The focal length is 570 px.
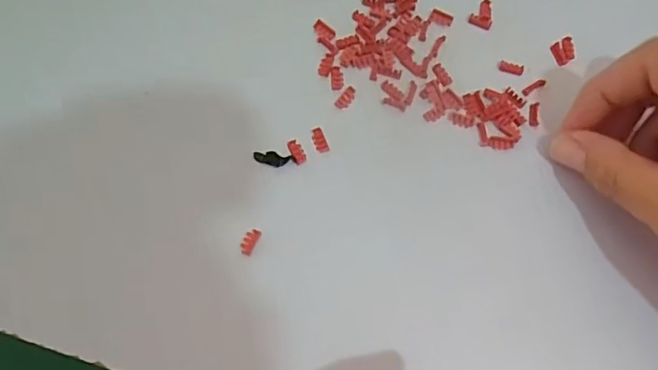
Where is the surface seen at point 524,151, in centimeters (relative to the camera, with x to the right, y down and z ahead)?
(8.5, -1.5, 24.3)

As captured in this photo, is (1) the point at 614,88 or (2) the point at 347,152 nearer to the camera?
(1) the point at 614,88

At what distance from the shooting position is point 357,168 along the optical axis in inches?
9.54

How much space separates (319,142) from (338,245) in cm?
4.5

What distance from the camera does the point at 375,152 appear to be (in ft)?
0.801

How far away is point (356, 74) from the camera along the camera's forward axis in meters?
0.253

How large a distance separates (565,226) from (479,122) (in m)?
0.057

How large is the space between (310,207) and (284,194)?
12 millimetres

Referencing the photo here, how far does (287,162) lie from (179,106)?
0.057m

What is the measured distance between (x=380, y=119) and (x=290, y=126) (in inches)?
1.55

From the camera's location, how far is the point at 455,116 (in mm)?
248

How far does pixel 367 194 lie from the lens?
0.239m

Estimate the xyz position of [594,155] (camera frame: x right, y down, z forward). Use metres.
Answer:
(0.105, -0.012, 0.221)

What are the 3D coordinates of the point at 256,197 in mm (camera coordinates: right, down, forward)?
(-30, 5, 233)

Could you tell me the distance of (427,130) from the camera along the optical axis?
247 millimetres

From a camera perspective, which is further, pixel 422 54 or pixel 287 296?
pixel 422 54

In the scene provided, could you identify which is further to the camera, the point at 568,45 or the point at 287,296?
the point at 568,45

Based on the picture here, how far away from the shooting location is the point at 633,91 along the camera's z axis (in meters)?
0.210

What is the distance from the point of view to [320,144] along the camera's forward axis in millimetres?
243

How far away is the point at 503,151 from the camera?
0.798 ft

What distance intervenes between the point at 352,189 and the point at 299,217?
0.026m
